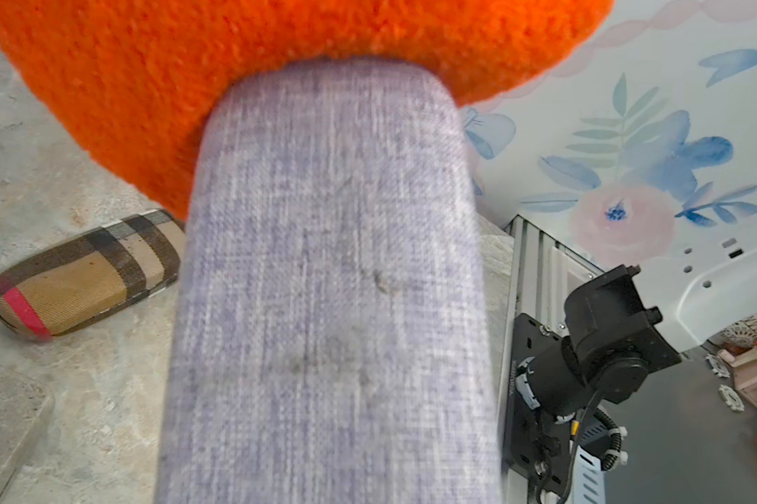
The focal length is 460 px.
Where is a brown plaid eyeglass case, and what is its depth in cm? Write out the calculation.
Pixel: (108, 267)
Endpoints: (75, 237), (108, 315)
Size in the image = √((108 - 75)² + (315 - 237)²) = 85 px
Actual size ≈ 6.1 cm
Depth = focal length · actual size / size in the image = 460 · 6.1 / 85 = 33.0 cm
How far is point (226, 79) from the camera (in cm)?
9.4
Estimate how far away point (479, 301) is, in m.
0.084
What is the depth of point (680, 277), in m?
0.358
